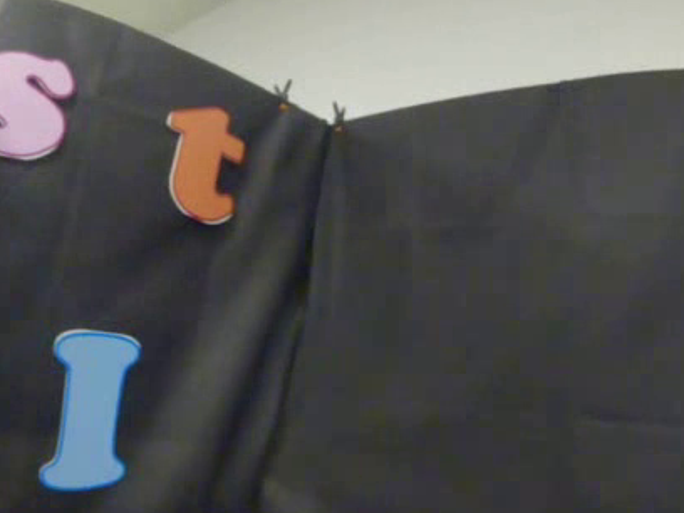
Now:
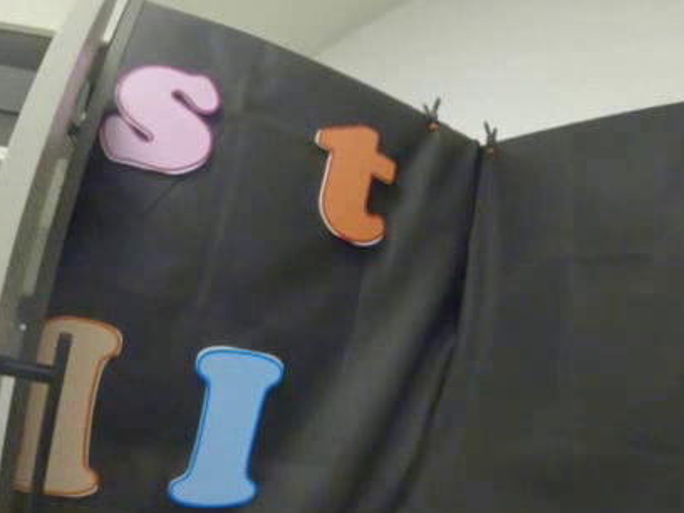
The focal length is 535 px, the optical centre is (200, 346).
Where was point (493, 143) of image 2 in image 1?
[341, 122]
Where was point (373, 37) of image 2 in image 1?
[223, 21]
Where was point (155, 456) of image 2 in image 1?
[22, 444]
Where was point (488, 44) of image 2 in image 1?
[343, 28]
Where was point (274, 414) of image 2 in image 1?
[134, 395]
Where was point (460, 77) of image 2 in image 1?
[310, 61]
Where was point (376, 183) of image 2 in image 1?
[225, 163]
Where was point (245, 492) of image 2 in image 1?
[114, 472]
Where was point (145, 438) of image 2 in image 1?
[10, 426]
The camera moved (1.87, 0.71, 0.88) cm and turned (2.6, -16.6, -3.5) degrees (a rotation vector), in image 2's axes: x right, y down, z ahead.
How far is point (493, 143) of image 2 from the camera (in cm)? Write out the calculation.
Match in image 1: (341, 122)
Lens distortion: too large to triangulate
Depth by eye ~ 89.3 cm
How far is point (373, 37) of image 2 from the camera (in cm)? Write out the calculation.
Match in image 1: (223, 21)
Lens distortion: too large to triangulate
Depth by eye ~ 151.4 cm
